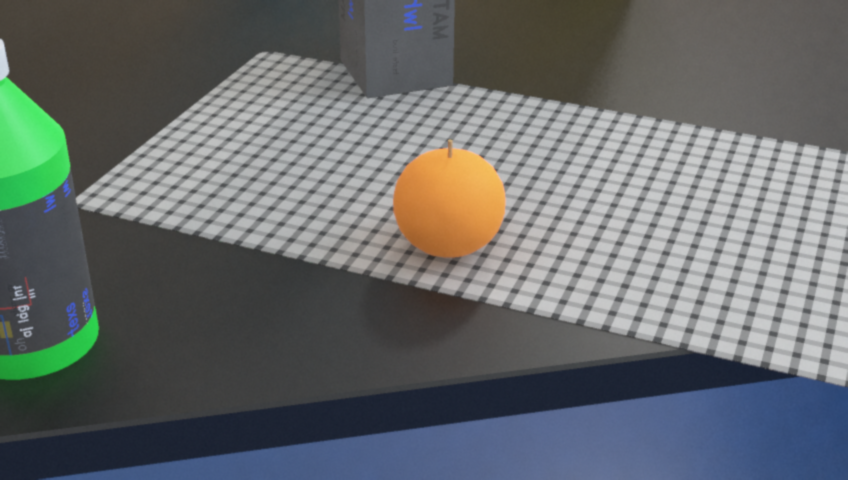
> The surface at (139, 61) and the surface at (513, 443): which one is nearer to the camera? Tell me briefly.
The surface at (139, 61), by the look of it.
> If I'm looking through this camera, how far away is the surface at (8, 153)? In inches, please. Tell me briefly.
Looks like 21.3 inches.
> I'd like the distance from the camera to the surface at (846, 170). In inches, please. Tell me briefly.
Roughly 30.5 inches from the viewpoint.
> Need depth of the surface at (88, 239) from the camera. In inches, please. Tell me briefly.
It's 27.7 inches away.
